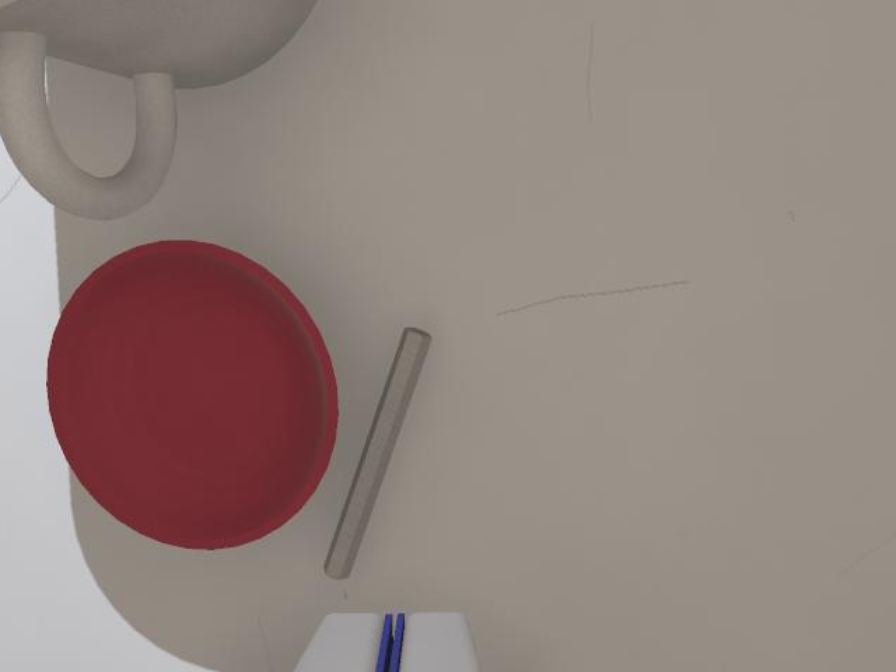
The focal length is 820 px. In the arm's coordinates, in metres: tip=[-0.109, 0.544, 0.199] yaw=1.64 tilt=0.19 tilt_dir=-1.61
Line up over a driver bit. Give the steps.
Driver bit: at (377, 452)
Where the gripper would land: (496, 444)
Gap right in the image ≈ -0.033 m
Gap up in the image ≈ -0.002 m
Image right, in the arm's axes = (cos(yaw), sin(yaw)) = (cos(1.64), sin(1.64)) = (-0.069, 0.998)
Image up, in the arm's axes = (-sin(yaw), cos(yaw)) = (-0.998, -0.069)
Move = gap right × image right + gap up × image up = -0.033 × (-0.069, 0.998) + (-0.002) × (-0.998, -0.069) = (0.004, -0.033) m
New position = tip + move = (-0.109, 0.544) + (0.004, -0.033) = (-0.105, 0.511) m
Distance to move = √(0.004² + (-0.033)²) = 0.033 m
Already lined up (within 0.02 m)? 0.033 ≥ 0.02, so no
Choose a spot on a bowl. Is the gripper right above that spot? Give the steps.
Bowl: at (192, 395)
Where the gripper would land: (496, 444)
Gap right in the image ≈ -0.090 m
Gap up in the image ≈ 0.012 m
Image right, in the arm's axes = (cos(yaw), sin(yaw)) = (cos(1.64), sin(1.64)) = (-0.069, 0.998)
Image up, in the arm's axes = (-sin(yaw), cos(yaw)) = (-0.998, -0.069)
Move = gap right × image right + gap up × image up = -0.090 × (-0.069, 0.998) + 0.012 × (-0.998, -0.069) = (-0.006, -0.091) m
New position = tip + move = (-0.109, 0.544) + (-0.006, -0.091) = (-0.115, 0.453) m
Distance to move = √((-0.006)² + (-0.091)²) = 0.091 m
Lined up (within 0.02 m)? 0.091 ≥ 0.02, so no
